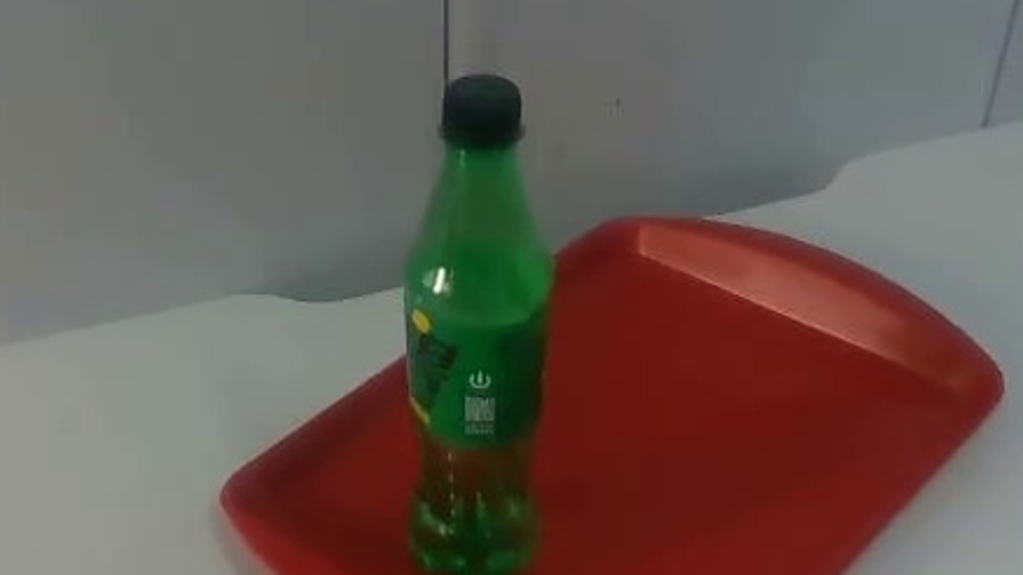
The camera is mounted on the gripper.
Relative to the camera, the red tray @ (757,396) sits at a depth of 764 mm.
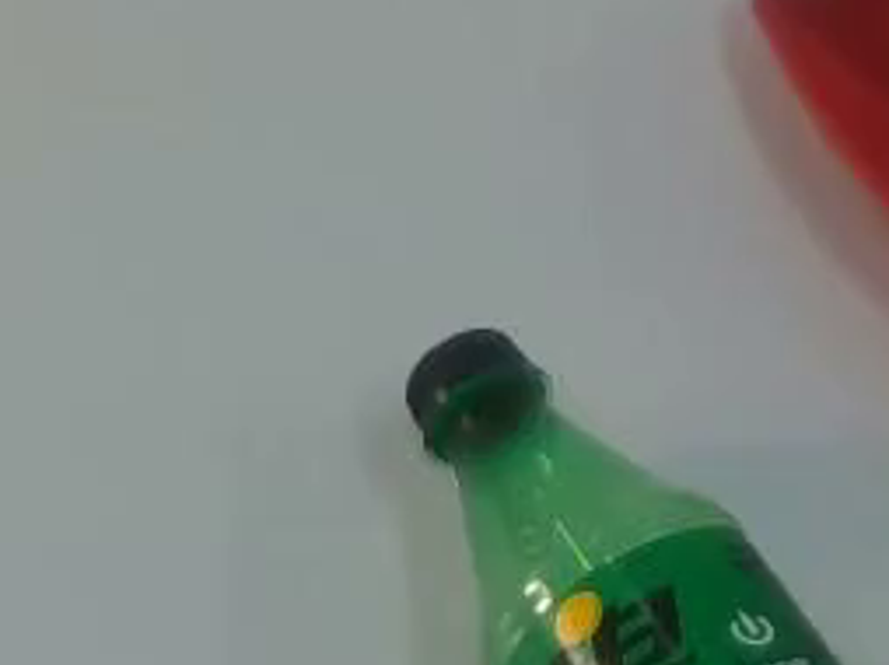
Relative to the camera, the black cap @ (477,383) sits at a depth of 480 mm.
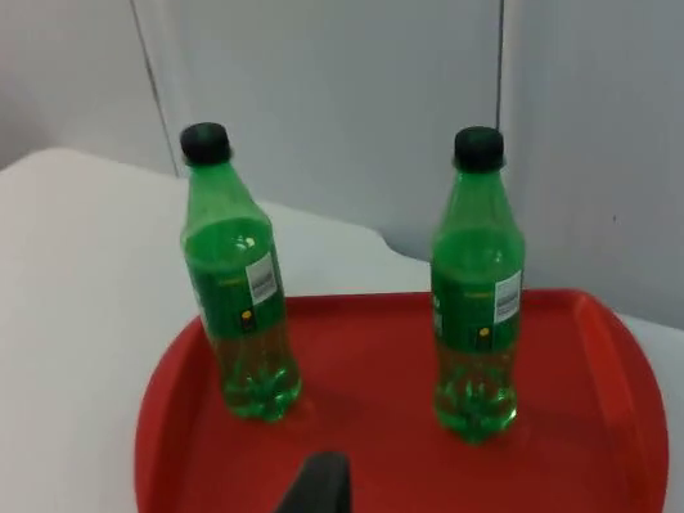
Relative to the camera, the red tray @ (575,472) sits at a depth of 564 mm.
